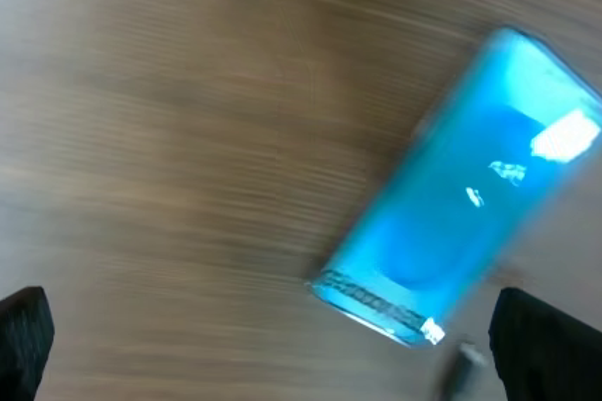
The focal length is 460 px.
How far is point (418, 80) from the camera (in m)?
0.19
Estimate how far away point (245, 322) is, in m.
0.22
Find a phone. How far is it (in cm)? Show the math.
Location: (523, 120)
Edges: (373, 328), (566, 65)
Span in pixels = √((566 - 373)² + (328 - 65)²) = 326 px
Actual span ≈ 15.2 cm
Distance from the camera = focal length · actual span / span in pixels = 460 · 15.2 / 326 = 21.4 cm
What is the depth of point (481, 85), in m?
0.19
